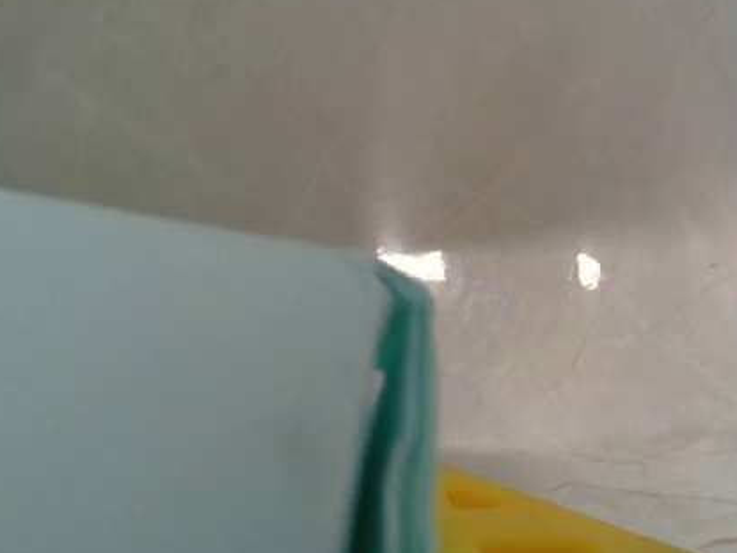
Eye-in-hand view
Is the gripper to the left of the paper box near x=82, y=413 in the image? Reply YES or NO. NO
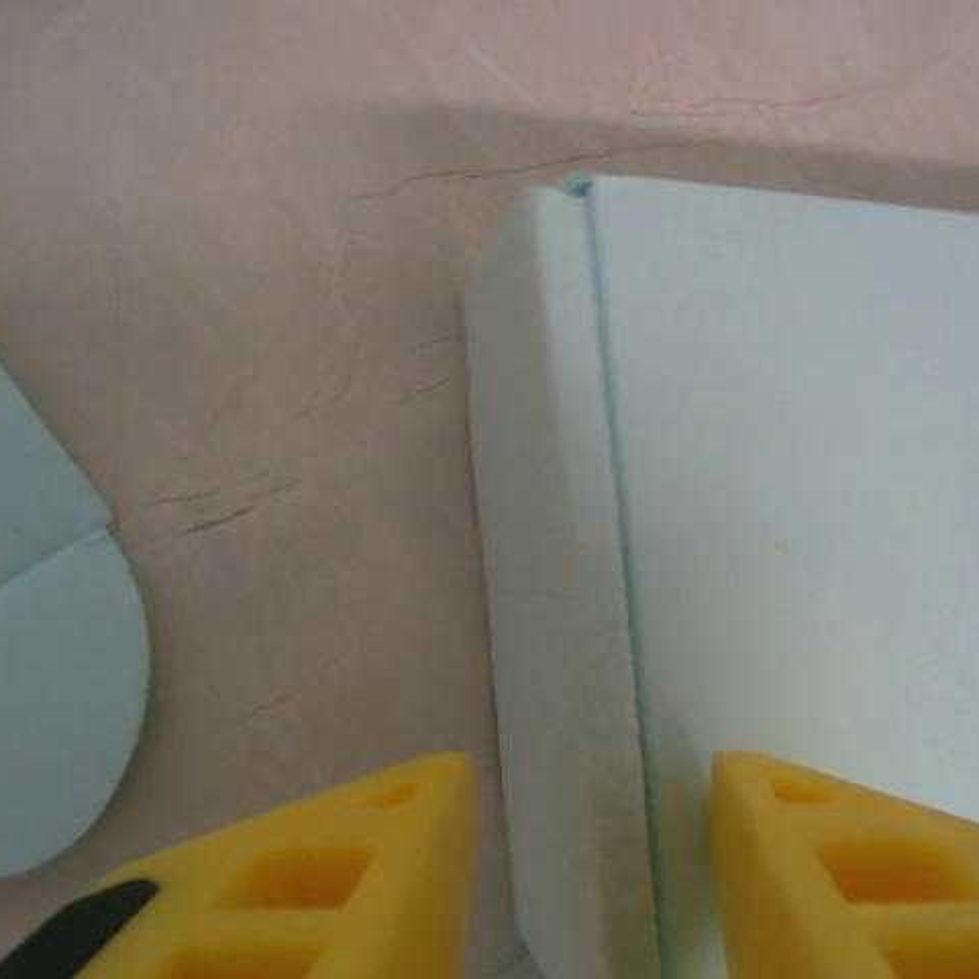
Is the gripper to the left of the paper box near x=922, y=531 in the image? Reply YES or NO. YES
